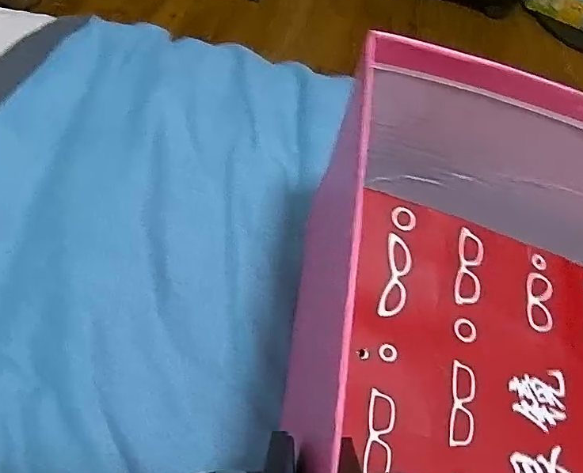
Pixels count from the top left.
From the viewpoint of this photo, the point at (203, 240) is 26.6 centimeters away.
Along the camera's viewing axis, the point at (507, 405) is 20.7 centimeters out.
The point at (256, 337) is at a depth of 24.2 centimeters.
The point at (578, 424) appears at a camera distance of 20.8 centimeters.
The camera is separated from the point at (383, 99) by 22.5 centimeters.
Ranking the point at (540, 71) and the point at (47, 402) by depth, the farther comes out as the point at (540, 71).
